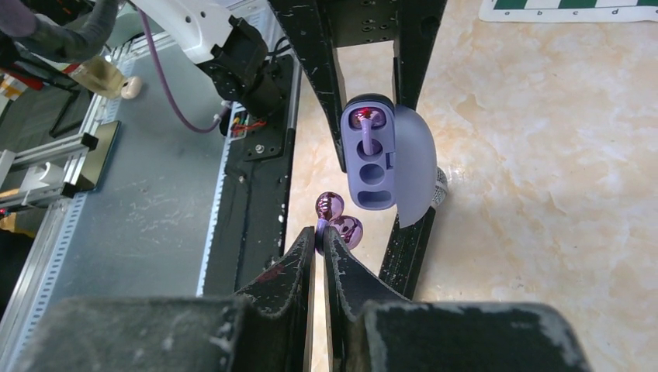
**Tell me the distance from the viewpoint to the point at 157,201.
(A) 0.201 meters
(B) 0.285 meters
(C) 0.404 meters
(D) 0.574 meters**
D

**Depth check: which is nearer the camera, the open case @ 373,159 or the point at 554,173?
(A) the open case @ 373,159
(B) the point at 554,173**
A

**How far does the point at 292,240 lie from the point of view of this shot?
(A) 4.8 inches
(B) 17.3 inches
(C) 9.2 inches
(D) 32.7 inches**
B

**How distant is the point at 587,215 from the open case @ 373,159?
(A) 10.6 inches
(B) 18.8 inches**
A

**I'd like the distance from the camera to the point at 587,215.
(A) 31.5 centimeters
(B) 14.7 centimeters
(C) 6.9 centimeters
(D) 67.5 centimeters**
A

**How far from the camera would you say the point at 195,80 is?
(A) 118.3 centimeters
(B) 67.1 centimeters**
B

